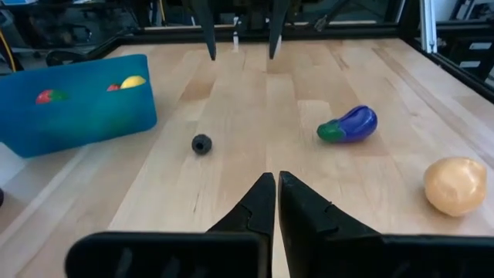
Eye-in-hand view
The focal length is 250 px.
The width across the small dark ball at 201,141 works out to 0.9 inches.
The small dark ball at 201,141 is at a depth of 11.1 inches.
